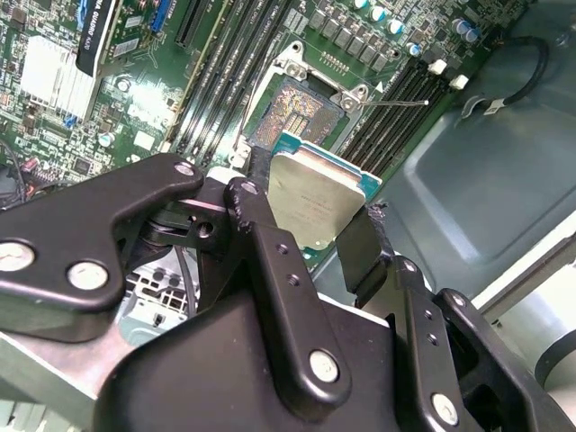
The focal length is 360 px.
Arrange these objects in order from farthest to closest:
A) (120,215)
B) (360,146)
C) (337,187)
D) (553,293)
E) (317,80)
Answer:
(553,293) → (360,146) → (317,80) → (337,187) → (120,215)

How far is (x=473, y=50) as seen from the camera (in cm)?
24.6

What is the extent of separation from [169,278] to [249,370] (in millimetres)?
316

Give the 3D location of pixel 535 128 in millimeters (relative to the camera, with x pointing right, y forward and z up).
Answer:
(135, 191, 47)

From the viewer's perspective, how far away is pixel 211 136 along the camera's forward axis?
0.270m

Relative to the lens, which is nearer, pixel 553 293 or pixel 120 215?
pixel 120 215

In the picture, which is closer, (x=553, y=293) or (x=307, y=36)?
(x=307, y=36)

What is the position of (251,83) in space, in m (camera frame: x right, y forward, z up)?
(-0.025, 0.252, 0.093)

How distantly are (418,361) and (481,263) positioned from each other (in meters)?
0.127

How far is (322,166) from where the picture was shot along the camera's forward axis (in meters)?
0.140

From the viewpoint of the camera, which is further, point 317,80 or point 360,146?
point 360,146

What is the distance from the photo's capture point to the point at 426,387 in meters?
0.070

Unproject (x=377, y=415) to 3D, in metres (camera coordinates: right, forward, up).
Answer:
(0.017, 0.067, -0.038)

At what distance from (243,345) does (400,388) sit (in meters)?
0.034

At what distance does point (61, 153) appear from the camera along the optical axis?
0.908 feet

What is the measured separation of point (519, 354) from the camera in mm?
333

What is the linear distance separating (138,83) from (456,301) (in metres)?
0.243

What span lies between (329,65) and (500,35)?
11.8cm

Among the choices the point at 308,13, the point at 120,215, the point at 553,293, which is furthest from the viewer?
the point at 553,293

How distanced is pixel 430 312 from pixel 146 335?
23.4cm

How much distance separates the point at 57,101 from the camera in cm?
24.8

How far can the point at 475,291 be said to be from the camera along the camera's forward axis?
0.167m

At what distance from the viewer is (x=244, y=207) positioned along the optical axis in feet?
0.329
